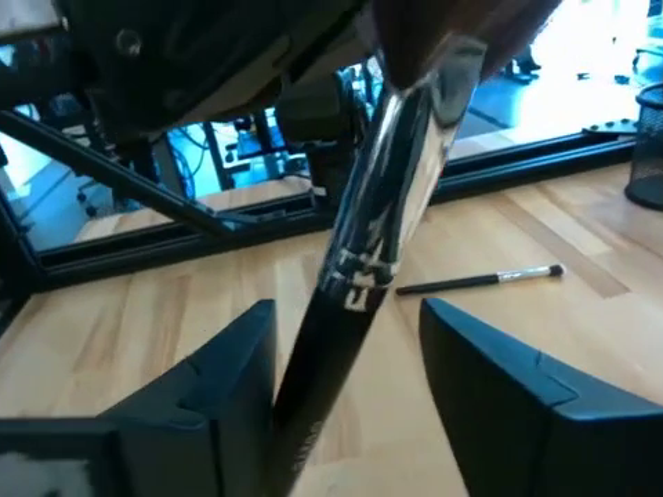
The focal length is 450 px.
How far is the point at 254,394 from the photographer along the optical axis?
8.1 cm

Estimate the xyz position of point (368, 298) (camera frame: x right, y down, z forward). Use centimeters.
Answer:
(0.6, 0.9, 7.8)

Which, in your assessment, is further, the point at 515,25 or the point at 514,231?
the point at 514,231

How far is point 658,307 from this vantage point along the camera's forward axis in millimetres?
318

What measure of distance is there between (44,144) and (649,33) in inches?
184.87

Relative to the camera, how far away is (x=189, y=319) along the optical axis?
39.5 centimetres

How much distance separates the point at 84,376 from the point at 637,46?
4.553m

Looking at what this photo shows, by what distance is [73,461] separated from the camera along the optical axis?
0.108ft

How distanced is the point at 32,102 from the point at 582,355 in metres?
0.317

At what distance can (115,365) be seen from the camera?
1.170 ft

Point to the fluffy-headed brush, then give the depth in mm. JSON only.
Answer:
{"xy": [361, 262], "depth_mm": 76}

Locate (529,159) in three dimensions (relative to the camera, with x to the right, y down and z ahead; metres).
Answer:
(0.224, -0.101, 0.516)

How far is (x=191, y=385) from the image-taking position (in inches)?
2.53

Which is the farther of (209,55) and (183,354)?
(183,354)

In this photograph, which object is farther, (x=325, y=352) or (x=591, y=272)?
(x=591, y=272)

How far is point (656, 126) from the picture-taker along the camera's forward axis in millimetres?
400

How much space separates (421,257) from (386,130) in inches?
14.09

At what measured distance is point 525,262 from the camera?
386 mm
